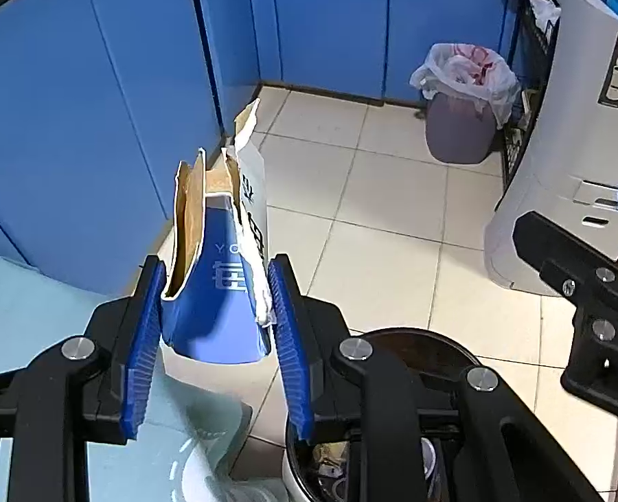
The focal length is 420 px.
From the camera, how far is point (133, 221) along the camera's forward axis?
0.925 m

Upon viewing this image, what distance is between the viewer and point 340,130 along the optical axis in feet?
4.515

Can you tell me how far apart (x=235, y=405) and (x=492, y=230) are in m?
0.842

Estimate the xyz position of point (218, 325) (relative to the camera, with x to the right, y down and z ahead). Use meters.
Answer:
(-0.023, 0.020, 0.111)

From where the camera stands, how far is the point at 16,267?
0.334 m

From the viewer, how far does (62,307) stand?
0.310m

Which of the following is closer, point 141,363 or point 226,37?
point 141,363

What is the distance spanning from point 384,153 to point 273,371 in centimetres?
76.1

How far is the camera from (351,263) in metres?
1.069

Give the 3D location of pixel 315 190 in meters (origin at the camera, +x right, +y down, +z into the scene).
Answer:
(0.020, -0.172, 1.216)

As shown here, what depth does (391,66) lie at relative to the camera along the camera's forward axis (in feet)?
4.272

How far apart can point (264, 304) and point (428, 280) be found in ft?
3.194

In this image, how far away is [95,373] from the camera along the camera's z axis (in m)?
0.070

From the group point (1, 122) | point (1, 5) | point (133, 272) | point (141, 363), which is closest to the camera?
point (141, 363)

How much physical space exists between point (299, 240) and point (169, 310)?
3.294 ft

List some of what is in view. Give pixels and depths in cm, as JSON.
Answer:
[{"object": "light-blue tabletop", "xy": [13, 346], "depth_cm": 28.3}, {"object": "torn blue-and-white carton", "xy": [218, 279], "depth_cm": 11.4}]

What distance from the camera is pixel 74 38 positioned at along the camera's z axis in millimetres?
572

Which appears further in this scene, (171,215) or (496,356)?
(171,215)
